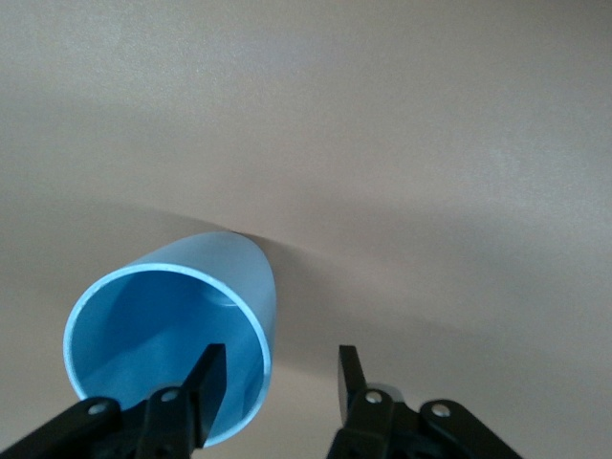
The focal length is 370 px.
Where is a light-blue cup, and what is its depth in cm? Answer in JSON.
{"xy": [141, 325], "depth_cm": 18.1}
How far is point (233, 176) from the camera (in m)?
0.223
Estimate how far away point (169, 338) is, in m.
0.194
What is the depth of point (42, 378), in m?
0.254
